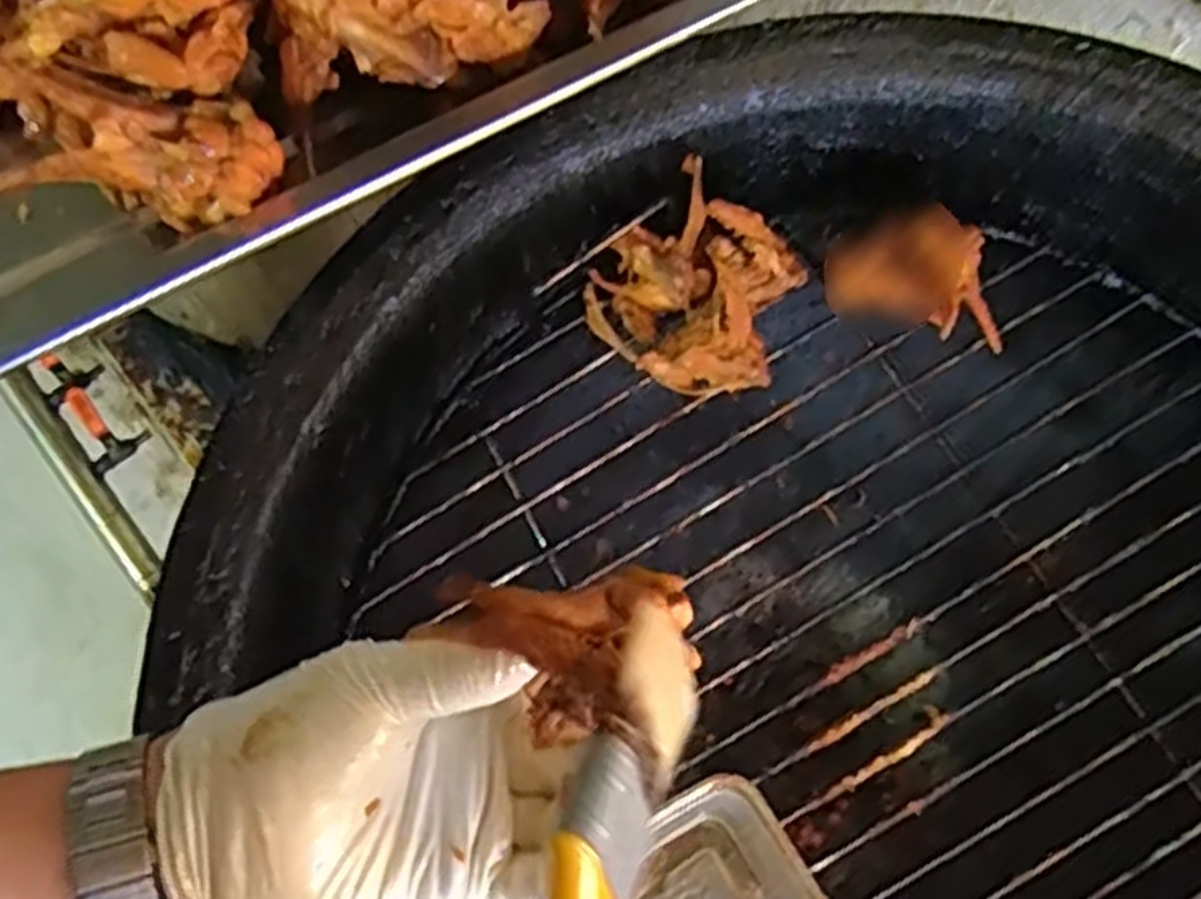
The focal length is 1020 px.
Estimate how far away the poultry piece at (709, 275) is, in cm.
57.2
